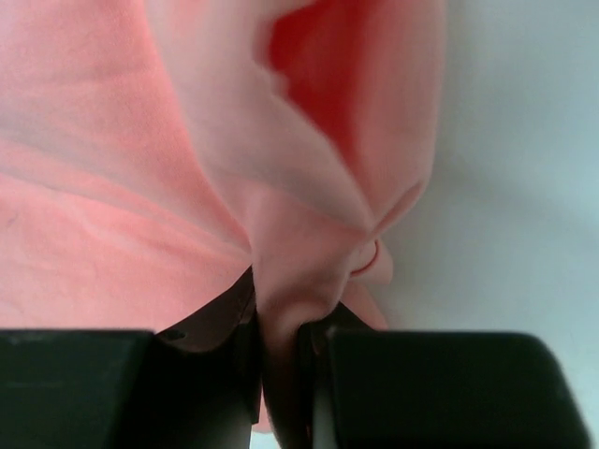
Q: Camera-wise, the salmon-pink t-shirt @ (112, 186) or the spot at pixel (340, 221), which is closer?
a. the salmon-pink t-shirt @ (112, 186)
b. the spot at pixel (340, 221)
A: b
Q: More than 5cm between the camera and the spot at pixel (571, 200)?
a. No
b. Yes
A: b
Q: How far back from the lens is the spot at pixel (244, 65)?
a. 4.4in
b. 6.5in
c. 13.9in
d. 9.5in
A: a
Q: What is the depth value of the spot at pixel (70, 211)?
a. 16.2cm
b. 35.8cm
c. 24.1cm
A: a
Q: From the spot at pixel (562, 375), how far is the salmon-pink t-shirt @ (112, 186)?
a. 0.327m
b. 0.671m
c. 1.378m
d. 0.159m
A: d
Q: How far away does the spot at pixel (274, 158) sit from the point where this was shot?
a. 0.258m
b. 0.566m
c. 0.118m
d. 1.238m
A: c
